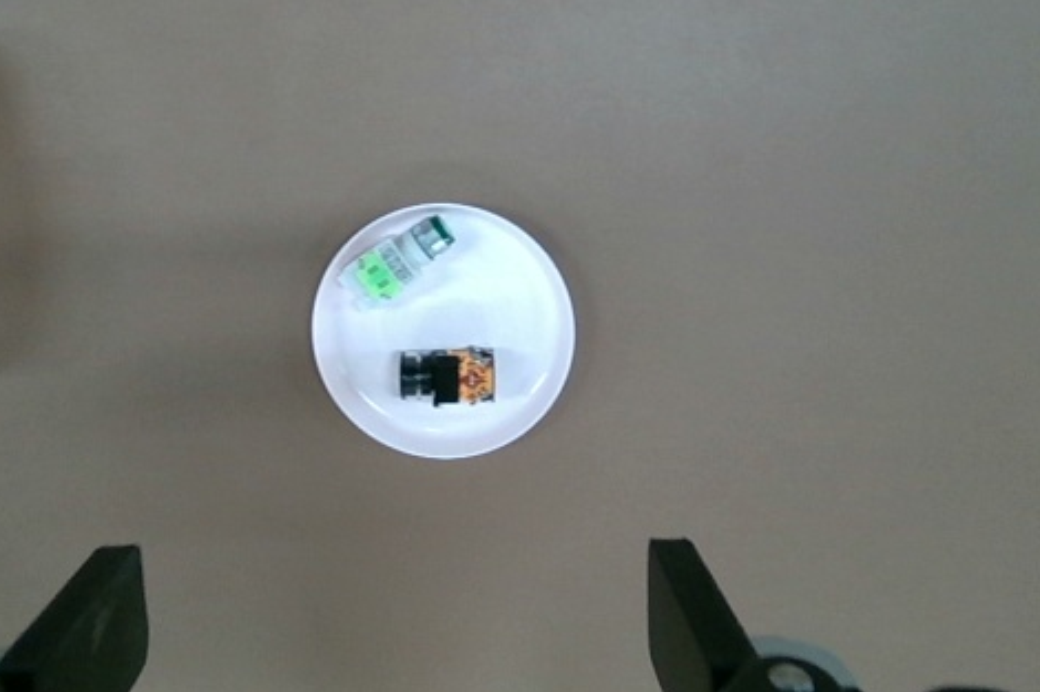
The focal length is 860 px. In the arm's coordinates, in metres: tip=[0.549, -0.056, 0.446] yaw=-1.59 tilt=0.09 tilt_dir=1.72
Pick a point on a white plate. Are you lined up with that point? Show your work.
White plate: at (494, 292)
Going straight down, the gripper lands at: (485, 248)
Error right in the picture ~ 0.006 m
Error up in the picture ~ -0.032 m
Picture right, in the arm's axes = (cos(yaw), sin(yaw)) = (cos(-1.59), sin(-1.59)) = (-0.019, -1.000)
Picture up, in the arm's axes = (-sin(yaw), cos(yaw)) = (1.000, -0.019)
Move = error right * picture right + error up * picture up = 0.006 * (-0.019, -1.000) + (-0.032) * (1.000, -0.019) = (-0.032, -0.005) m
Goal = tip + move = (0.549, -0.056) + (-0.032, -0.005) = (0.517, -0.061) m
Length of the move = sqrt((-0.032)**2 + (-0.005)**2) = 0.032 m
Lined up (within 0.02 m)? 0.032 >= 0.02, so no
